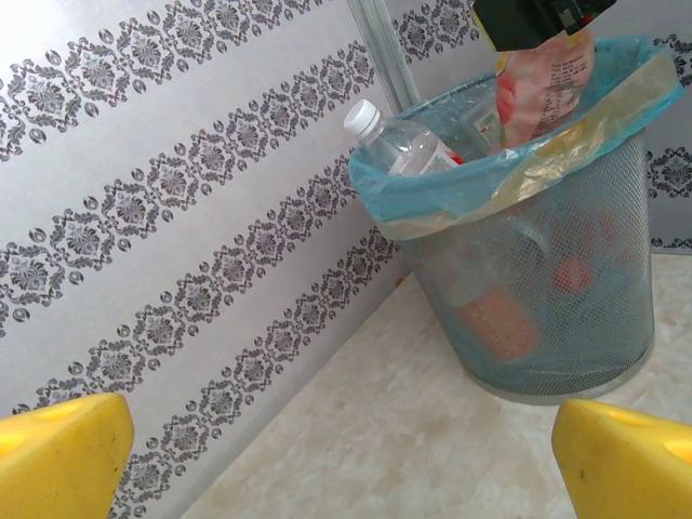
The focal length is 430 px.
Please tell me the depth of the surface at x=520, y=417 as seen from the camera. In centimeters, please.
About 44 centimetres.

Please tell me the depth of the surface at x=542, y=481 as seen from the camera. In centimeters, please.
About 38 centimetres.

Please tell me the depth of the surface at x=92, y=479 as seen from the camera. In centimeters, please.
About 8 centimetres.

